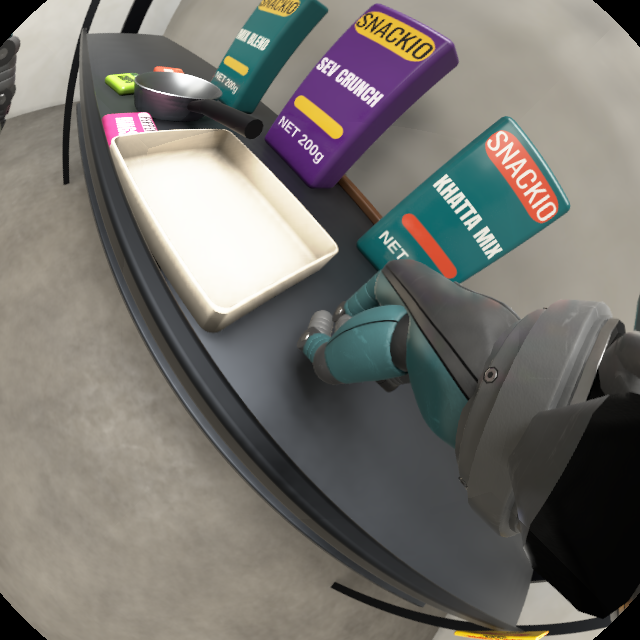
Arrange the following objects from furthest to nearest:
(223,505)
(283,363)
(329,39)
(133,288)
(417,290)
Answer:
1. (223,505)
2. (329,39)
3. (283,363)
4. (133,288)
5. (417,290)

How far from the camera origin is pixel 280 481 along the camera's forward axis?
109mm

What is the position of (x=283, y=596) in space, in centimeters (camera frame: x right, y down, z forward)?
(-15.3, 115.7, 59.4)

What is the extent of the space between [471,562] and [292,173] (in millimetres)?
600

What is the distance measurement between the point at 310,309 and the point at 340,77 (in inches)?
11.48

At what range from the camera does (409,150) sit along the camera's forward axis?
38.0 centimetres

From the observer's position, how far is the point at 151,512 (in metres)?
0.553

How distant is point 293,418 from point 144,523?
92.6 centimetres

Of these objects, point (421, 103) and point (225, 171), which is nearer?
point (225, 171)

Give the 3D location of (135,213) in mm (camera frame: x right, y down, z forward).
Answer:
(-132, -76, 137)

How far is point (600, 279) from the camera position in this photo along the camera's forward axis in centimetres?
25.0

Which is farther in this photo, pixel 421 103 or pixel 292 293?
pixel 421 103

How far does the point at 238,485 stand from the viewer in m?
0.790

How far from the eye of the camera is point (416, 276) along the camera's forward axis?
9.9 centimetres

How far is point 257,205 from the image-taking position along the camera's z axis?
23.4 centimetres

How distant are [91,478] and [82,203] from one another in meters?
1.271

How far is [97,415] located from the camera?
59.6 centimetres

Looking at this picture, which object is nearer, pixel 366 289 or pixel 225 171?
pixel 366 289

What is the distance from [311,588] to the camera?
668 mm

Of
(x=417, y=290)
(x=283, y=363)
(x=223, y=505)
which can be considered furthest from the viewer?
(x=223, y=505)

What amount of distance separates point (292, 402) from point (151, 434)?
857 millimetres

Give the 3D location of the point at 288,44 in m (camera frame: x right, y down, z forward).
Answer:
(-0.049, -0.429, 0.223)

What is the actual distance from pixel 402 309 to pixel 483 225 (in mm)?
211
